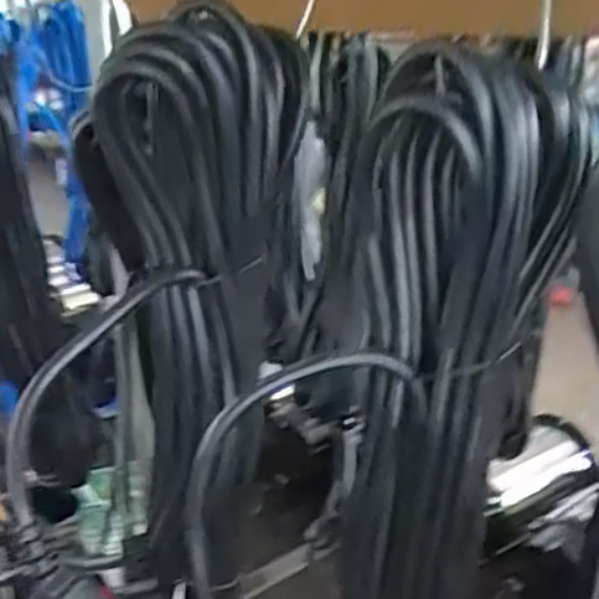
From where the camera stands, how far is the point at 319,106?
0.40 metres

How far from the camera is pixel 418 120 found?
33.7 centimetres

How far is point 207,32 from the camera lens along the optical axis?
1.245ft

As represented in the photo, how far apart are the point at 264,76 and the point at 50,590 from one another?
0.710ft

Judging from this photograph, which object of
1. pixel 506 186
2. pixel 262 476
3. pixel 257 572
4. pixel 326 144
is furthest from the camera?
pixel 262 476

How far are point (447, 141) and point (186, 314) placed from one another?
13.5 centimetres

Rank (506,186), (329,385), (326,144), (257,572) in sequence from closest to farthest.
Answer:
1. (506,186)
2. (326,144)
3. (329,385)
4. (257,572)

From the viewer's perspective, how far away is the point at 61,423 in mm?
704

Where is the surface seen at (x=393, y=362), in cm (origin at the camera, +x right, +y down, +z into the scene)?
(3.7, 2.5, 36.3)

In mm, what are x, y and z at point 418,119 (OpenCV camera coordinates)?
(43, -64, 336)

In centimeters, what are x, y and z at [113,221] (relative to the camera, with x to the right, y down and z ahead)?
(-10.8, -4.5, 52.7)

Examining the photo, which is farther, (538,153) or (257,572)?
(257,572)

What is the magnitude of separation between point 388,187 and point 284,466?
3.117 ft

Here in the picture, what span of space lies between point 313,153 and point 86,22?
2.164 feet

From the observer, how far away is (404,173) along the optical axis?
0.35 meters

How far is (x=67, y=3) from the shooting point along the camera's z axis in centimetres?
95.8

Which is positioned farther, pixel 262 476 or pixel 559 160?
pixel 262 476

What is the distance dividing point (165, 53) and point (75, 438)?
0.43 meters

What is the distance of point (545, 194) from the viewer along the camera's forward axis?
1.151ft

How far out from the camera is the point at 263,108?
1.232 ft

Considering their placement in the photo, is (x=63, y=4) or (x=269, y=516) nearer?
(x=63, y=4)

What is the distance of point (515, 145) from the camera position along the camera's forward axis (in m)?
0.33

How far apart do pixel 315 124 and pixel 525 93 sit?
3.96 inches
